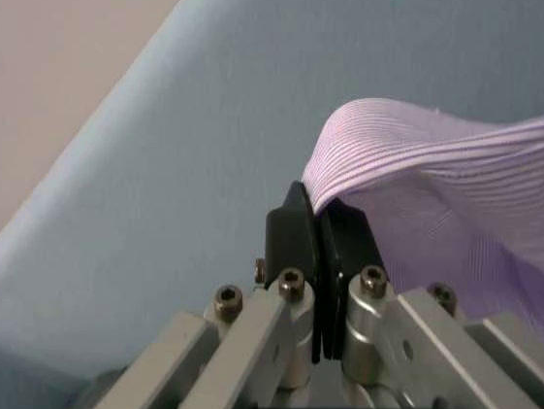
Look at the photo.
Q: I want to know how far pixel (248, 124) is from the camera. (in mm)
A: Around 422 mm.
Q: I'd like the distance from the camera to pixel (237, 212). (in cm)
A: The depth is 50.6 cm.
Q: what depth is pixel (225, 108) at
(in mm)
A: That's 414 mm.
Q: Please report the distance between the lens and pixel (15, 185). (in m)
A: I'd say 0.638 m.
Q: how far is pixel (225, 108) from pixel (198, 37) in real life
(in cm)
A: Somewhere around 7.1 cm.
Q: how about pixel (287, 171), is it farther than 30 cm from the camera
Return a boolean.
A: true
